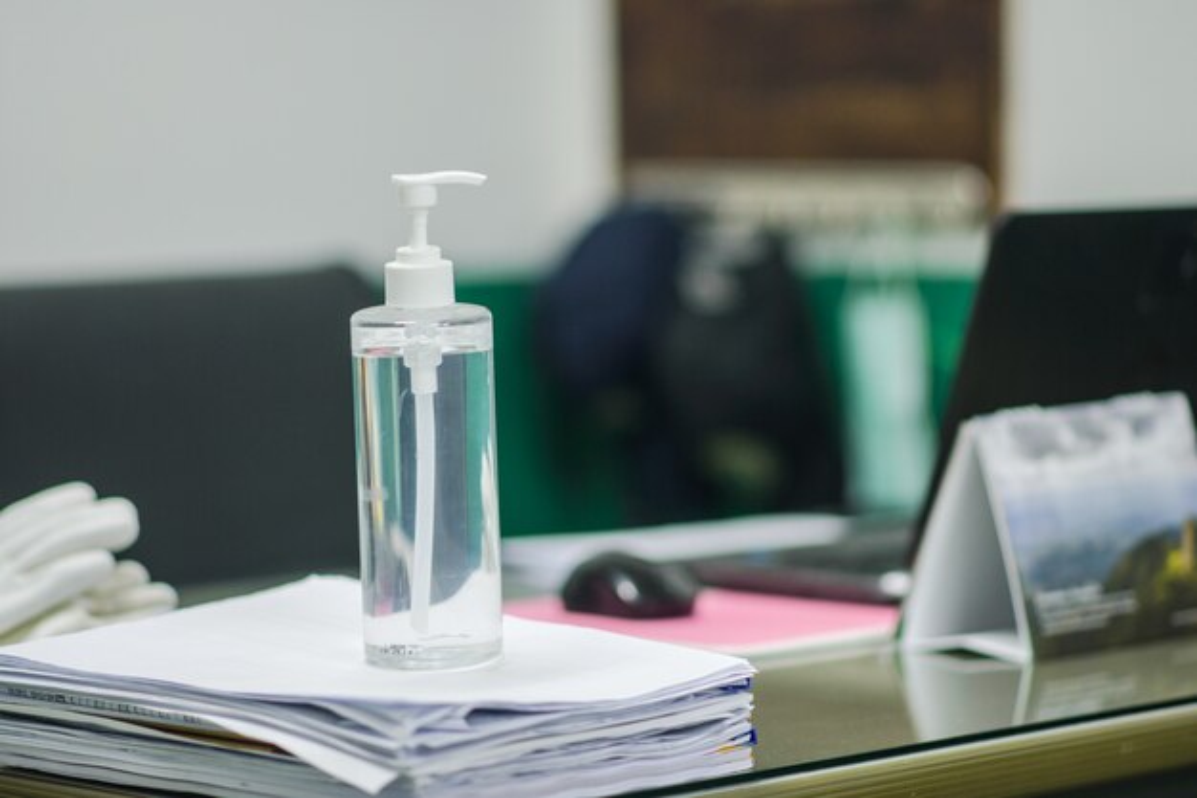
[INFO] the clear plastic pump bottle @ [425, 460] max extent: 0.23 m
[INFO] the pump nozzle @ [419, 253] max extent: 0.06 m
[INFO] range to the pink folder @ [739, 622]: 1.82 m
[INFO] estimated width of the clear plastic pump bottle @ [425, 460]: 0.06 m
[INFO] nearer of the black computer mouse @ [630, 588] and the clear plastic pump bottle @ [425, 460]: the clear plastic pump bottle
